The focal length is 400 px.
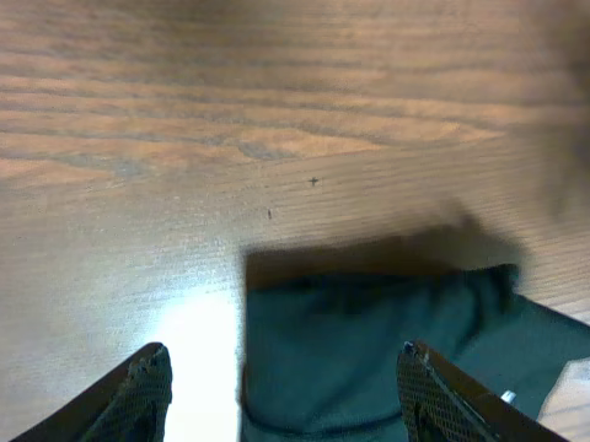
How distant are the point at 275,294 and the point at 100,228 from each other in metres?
0.12

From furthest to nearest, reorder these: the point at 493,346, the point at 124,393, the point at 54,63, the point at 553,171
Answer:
the point at 553,171, the point at 493,346, the point at 54,63, the point at 124,393

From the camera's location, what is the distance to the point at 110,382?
7.0 cm

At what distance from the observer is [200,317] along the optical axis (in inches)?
10.45

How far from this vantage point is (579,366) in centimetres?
35.9

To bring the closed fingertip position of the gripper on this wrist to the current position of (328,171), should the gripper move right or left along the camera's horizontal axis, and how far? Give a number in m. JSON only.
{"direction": "right", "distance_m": 0.027}

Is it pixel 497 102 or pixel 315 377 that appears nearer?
pixel 315 377

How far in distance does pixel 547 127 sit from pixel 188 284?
307mm

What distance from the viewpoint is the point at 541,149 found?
32.7cm

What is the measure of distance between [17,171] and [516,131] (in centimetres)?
35.4

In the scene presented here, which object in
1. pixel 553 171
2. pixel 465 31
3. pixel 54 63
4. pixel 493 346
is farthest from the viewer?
pixel 553 171

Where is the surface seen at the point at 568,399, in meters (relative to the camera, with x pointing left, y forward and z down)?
(-0.245, 0.359, 0.160)

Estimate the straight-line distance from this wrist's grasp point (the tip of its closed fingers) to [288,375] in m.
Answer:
0.15

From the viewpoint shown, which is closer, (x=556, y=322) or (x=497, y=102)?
(x=556, y=322)

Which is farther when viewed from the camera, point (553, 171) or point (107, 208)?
point (553, 171)

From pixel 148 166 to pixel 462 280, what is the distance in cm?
21.4

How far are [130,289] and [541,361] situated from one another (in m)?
0.28

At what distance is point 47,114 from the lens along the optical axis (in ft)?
0.76

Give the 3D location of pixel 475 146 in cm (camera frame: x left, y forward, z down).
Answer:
(-13.9, 31.0, -5.7)

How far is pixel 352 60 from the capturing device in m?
0.28

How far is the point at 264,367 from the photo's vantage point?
9.31 inches

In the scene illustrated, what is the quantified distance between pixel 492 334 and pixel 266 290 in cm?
14.3

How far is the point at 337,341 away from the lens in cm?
23.6

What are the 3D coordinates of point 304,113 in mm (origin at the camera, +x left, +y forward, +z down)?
(-6, 272, -73)

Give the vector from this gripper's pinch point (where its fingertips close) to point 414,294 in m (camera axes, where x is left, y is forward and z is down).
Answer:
(-0.078, 0.155, 0.012)

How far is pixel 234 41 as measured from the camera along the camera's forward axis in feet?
0.84

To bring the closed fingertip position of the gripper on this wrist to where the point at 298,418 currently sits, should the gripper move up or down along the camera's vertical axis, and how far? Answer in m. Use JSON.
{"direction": "down", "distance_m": 0.084}
